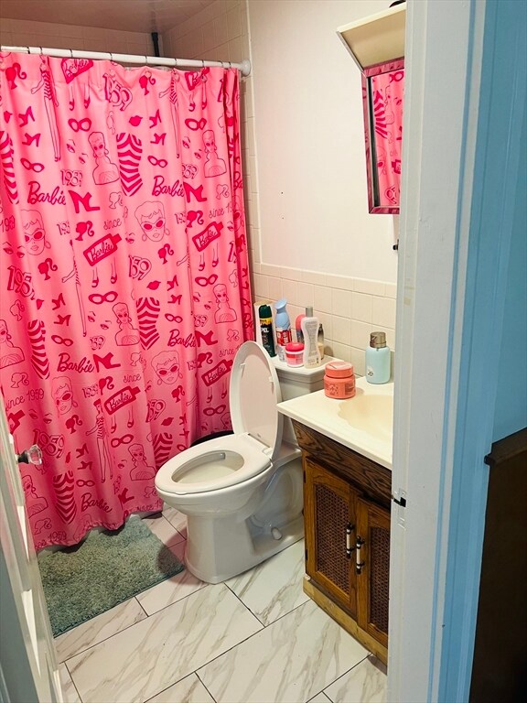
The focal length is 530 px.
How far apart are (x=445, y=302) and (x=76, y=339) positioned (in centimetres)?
164

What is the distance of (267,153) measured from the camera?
232 cm

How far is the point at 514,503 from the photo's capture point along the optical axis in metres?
1.08

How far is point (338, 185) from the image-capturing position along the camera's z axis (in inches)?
78.4

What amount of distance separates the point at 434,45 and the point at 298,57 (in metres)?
1.39

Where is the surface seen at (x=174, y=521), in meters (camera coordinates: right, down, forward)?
(-0.42, 0.79, 2.47)

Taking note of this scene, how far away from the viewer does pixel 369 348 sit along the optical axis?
74.3 inches

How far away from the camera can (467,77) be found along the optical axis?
30.0 inches

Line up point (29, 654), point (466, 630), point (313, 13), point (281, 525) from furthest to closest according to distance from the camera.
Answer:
point (281, 525) → point (313, 13) → point (466, 630) → point (29, 654)

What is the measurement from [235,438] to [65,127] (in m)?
1.38

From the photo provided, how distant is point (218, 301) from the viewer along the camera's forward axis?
8.11 feet

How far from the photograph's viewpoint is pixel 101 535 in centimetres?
238

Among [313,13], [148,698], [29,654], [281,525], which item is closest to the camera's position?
[29,654]

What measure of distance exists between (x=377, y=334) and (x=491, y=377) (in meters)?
0.95

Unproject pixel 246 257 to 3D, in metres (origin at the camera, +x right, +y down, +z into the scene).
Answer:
(-0.08, -0.45, 2.52)

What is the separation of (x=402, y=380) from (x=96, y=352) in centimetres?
154

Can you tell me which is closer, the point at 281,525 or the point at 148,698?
the point at 148,698

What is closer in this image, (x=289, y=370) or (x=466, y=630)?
(x=466, y=630)

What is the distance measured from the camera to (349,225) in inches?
78.2

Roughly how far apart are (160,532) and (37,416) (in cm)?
75

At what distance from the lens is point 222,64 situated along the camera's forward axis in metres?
2.23

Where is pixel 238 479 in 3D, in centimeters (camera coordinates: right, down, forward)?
(-9, 47, 194)
